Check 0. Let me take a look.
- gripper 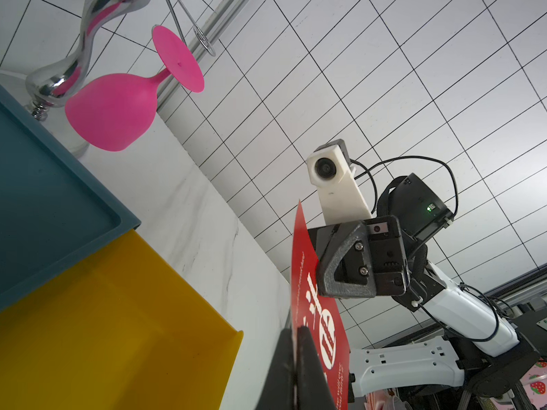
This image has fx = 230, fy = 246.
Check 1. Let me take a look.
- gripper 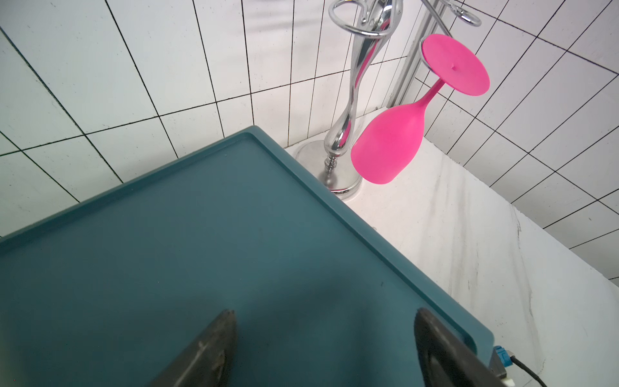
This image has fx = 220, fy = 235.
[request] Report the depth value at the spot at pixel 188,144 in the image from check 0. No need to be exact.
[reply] about 72 cm
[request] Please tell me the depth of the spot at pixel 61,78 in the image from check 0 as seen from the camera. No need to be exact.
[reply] about 35 cm
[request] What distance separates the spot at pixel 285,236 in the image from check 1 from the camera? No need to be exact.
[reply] about 13 cm
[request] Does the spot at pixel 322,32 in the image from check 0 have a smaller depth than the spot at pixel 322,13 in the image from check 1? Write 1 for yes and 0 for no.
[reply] 0
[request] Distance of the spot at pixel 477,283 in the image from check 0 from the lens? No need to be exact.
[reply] about 59 cm
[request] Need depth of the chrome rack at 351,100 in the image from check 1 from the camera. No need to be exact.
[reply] about 34 cm
